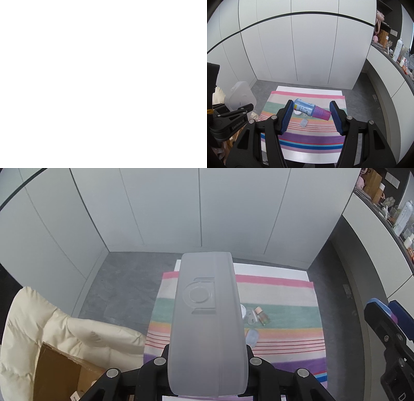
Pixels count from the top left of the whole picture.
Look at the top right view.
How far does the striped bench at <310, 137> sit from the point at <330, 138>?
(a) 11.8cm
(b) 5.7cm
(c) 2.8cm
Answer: (a)
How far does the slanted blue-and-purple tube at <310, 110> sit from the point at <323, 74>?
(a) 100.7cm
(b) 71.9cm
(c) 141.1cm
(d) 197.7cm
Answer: (a)
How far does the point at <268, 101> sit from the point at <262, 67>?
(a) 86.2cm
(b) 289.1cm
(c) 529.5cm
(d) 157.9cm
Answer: (a)
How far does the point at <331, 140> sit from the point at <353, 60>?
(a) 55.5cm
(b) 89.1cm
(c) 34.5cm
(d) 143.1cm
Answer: (b)
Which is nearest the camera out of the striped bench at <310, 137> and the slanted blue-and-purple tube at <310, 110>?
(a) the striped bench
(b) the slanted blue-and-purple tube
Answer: (b)
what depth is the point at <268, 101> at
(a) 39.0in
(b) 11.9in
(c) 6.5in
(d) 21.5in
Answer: (d)
